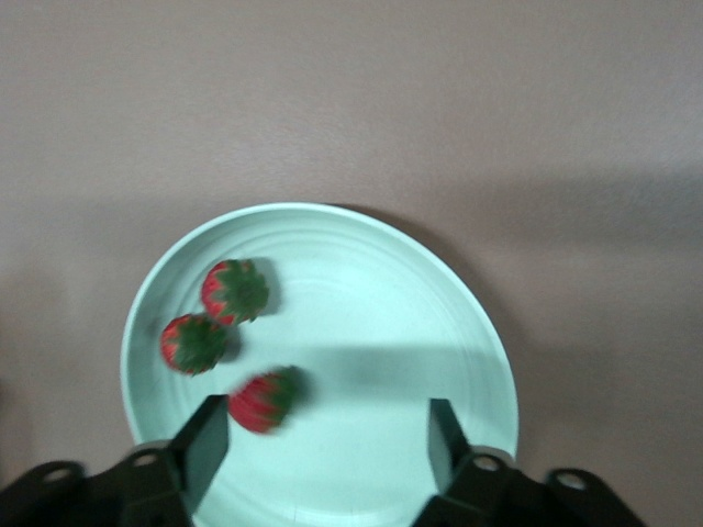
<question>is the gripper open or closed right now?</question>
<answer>it's open</answer>
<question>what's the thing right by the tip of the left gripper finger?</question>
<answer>it's a red strawberry with a green leafy top.</answer>
<question>State the distance between the gripper fingertips and the plate at x=439, y=331. Report lengths in inches.</question>
<answer>2.7 inches</answer>
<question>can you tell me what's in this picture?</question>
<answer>a black gripper is over a pale mint green plate with three strawberries on it, sitting on a plain brownish surface.</answer>
